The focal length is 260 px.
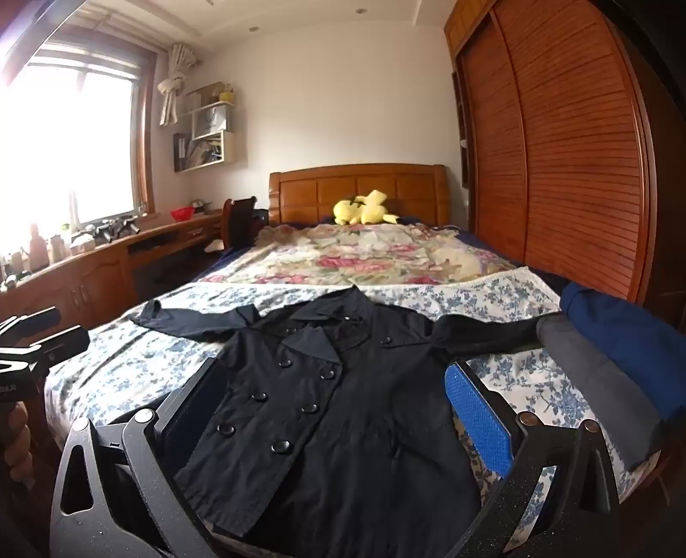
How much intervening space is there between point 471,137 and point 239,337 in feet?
5.924

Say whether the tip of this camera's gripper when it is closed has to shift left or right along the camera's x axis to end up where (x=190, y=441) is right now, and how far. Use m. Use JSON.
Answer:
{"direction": "left", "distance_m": 0.051}

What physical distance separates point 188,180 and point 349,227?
1662mm

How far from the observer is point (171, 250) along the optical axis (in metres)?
1.482

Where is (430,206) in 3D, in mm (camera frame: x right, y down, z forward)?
(742, -614, 1927)

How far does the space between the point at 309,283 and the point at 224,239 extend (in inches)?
32.65

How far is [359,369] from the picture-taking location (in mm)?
463

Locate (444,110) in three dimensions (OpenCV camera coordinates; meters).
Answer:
(0.915, -1.463, 1.728)

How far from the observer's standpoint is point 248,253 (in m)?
1.470

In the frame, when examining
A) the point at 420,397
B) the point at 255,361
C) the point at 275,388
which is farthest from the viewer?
the point at 255,361

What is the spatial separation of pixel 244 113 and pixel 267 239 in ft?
4.235

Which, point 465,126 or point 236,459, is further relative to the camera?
point 465,126

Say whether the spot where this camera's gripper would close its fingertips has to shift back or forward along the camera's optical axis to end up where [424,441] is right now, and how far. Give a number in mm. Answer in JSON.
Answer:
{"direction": "forward", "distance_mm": 142}

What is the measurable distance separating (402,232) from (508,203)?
2.369ft

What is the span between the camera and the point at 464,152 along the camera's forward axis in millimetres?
1767

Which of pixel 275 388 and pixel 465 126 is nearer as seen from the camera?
pixel 275 388

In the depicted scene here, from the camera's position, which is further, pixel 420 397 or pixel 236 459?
pixel 420 397

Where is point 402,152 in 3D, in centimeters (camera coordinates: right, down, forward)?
(54.4, -107.5, 191.4)

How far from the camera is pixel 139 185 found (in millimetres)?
1577

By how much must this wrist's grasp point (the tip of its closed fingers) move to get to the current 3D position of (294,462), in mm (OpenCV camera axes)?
(-50, 175, 128)

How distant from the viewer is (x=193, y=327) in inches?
24.55

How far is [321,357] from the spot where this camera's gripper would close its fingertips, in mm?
394

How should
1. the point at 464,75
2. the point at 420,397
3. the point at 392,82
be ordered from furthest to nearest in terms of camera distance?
the point at 392,82
the point at 464,75
the point at 420,397

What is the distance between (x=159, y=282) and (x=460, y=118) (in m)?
2.566

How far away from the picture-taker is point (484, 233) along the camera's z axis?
4.876ft

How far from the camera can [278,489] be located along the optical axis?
0.715 feet

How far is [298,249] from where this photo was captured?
1510 mm
